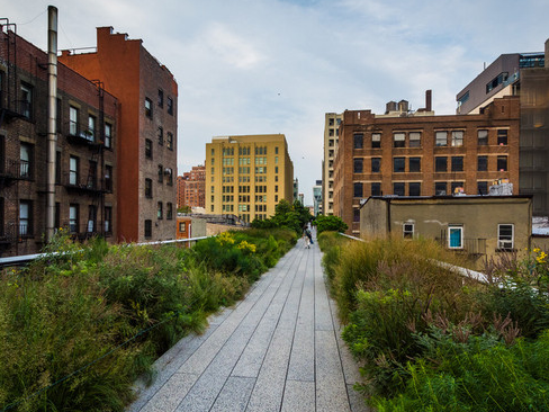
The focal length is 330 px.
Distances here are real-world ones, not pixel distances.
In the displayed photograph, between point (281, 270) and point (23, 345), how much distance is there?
9520mm

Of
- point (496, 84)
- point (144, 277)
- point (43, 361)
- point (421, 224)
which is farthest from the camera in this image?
point (496, 84)

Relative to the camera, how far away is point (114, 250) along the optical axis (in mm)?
4941

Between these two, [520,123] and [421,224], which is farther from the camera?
[520,123]

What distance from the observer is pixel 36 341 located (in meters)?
2.22

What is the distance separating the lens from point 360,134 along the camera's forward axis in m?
39.4

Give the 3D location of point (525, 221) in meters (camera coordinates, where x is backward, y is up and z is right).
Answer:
(-17.45, -0.83, 13.24)

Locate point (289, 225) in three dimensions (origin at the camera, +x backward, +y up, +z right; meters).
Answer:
(-33.75, -2.07, 1.55)

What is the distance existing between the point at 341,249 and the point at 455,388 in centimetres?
632

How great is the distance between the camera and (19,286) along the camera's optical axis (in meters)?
3.32

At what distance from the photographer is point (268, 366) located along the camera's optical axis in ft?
11.8

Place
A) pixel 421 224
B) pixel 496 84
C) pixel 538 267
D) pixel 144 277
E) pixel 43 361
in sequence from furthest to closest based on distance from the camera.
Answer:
pixel 496 84, pixel 421 224, pixel 144 277, pixel 538 267, pixel 43 361

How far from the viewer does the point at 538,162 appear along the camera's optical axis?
38.2 meters

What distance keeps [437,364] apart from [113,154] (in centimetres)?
2531

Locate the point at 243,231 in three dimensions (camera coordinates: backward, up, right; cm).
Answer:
(-1685, -132, -159)

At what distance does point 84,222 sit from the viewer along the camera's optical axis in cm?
2044

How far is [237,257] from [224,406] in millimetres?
5547

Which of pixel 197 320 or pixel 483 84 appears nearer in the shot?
pixel 197 320

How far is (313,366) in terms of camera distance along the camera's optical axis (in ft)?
11.8

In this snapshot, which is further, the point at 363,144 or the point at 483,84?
the point at 483,84

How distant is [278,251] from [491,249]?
11.5 m

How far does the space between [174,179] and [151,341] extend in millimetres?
27345

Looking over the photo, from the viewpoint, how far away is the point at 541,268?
8.85 feet
